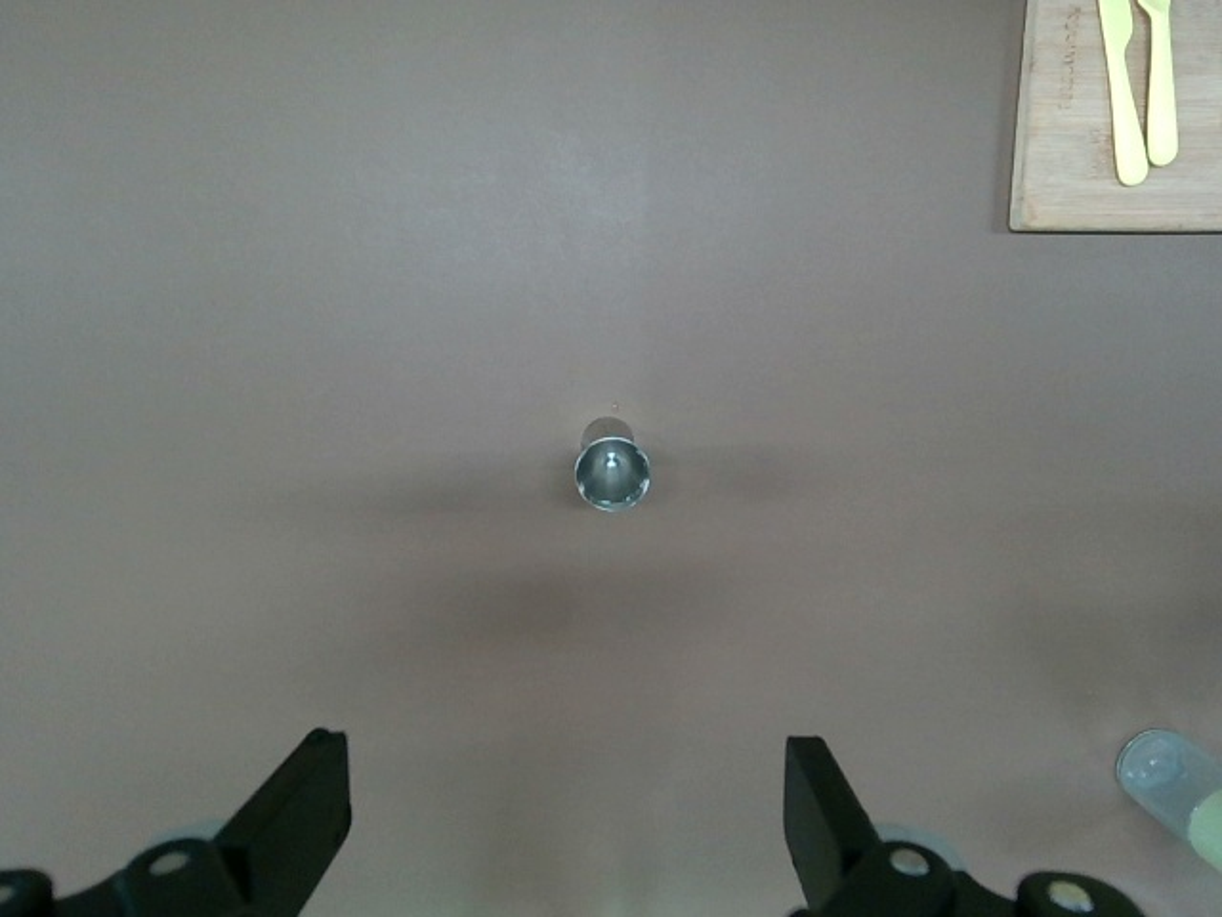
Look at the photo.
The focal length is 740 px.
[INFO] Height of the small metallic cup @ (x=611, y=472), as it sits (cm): 10.6
